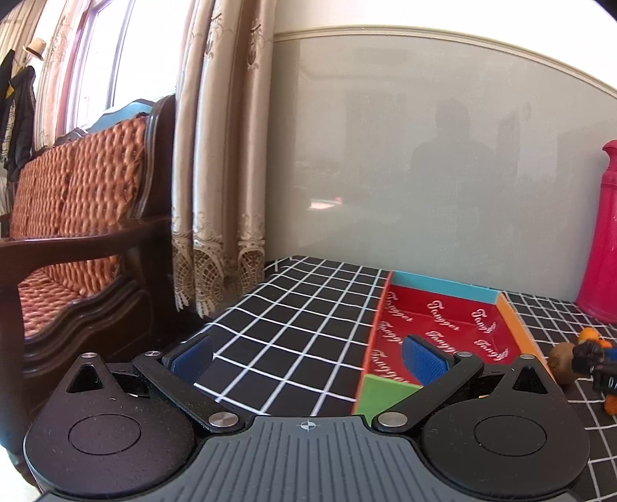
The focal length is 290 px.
[request] Checking: how far is pixel (x=520, y=289) from my camera right now? Measure in inches. Just the number.
[reply] 19.9
[request] Checking: how far is pixel (x=193, y=194) from my camera right now? Measure in inches. Just the number.
[reply] 20.8
[request] Checking: how far is pixel (x=201, y=145) from my camera right now? Measure in inches. Just the number.
[reply] 19.5
[request] Checking: how far is pixel (x=307, y=375) from my camera right now? Measure in inches. Just the number.
[reply] 10.0
[request] Checking: how far is pixel (x=382, y=266) from my camera right now? Measure in inches. Just the number.
[reply] 24.0
[request] Checking: how far is pixel (x=525, y=162) from my camera right now? Measure in inches. Just the number.
[reply] 17.4
[request] Taking depth into account, what's the distance between pixel (x=448, y=97) and pixel (x=520, y=289)? Measure in inches. Just the number.
[reply] 17.2
[request] From where this photo was taken, how far away is pixel (x=448, y=97)? Measure in inches. Just the number.
[reply] 18.3
